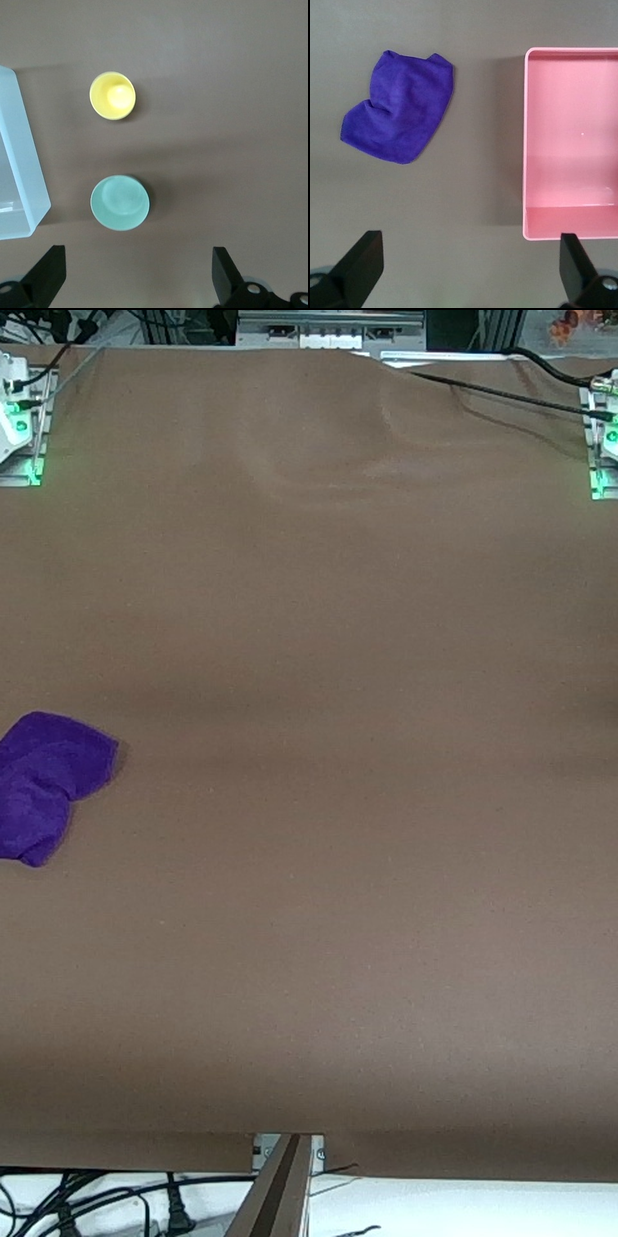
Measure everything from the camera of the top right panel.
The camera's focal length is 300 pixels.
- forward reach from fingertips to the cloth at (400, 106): 38cm
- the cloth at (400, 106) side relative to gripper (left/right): left
